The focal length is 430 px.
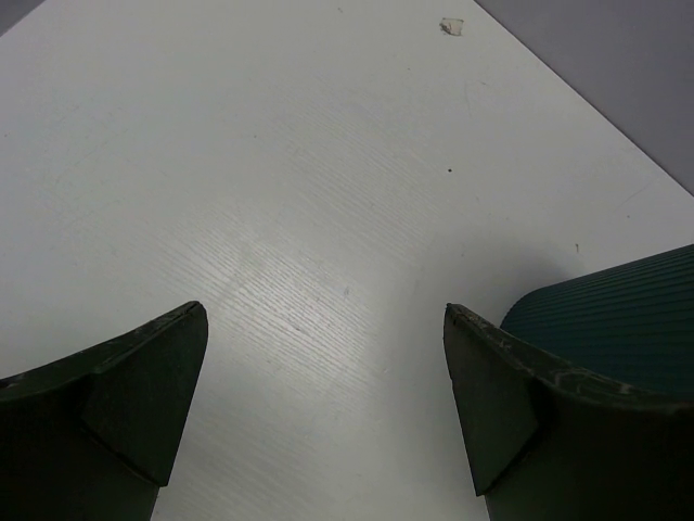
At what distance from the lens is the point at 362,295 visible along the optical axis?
356 millimetres

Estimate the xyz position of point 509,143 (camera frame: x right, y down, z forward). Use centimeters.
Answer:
(17.5, -12.4, 43.6)

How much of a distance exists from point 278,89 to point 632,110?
1.280 ft

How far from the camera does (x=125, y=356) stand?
0.309 ft

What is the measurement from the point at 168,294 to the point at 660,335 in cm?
30.9

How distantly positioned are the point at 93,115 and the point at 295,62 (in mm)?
172

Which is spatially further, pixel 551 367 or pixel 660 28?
pixel 660 28

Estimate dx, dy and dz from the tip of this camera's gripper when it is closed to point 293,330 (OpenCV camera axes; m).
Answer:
(-0.030, 0.035, 0.183)

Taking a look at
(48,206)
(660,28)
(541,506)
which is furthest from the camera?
(660,28)

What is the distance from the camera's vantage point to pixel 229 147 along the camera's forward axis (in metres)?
0.345

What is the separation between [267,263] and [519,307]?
228mm

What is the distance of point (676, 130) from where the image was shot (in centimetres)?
45.8

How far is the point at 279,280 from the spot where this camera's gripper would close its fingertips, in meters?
0.192

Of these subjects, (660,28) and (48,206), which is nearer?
(48,206)

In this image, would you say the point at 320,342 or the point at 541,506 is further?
the point at 320,342

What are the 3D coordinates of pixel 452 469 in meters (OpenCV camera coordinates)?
(0.095, 0.170, 0.351)

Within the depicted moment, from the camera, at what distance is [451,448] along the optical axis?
13.96 inches

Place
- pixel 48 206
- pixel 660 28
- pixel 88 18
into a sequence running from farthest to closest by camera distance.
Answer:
pixel 660 28 > pixel 88 18 > pixel 48 206

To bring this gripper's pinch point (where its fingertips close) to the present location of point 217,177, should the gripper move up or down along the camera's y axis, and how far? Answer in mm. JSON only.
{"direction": "up", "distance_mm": 86}

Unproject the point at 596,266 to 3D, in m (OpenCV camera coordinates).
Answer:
(0.270, 0.002, 0.442)

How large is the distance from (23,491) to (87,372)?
22 millimetres

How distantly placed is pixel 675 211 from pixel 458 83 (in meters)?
0.308

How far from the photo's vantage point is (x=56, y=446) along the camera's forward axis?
72mm

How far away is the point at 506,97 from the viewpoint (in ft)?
1.465

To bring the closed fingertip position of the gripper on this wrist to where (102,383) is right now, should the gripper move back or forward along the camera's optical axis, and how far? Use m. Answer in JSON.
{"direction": "back", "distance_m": 0.065}

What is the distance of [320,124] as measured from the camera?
14.71 inches

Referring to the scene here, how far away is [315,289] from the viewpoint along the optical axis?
34.4 centimetres
